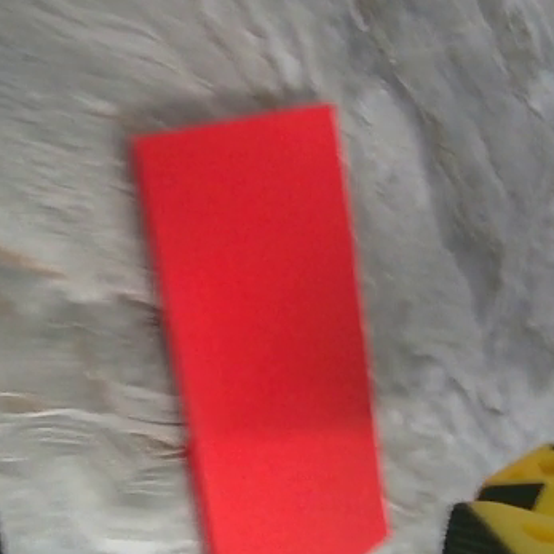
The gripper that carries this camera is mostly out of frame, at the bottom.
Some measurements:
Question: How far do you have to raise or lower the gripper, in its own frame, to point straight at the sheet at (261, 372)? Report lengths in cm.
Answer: Shift 4.8 centimetres down.

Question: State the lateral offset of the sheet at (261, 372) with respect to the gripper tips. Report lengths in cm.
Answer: About 1.5 centimetres to the right.

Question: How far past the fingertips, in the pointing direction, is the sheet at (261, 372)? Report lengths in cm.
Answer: Estimated 12.2 centimetres.

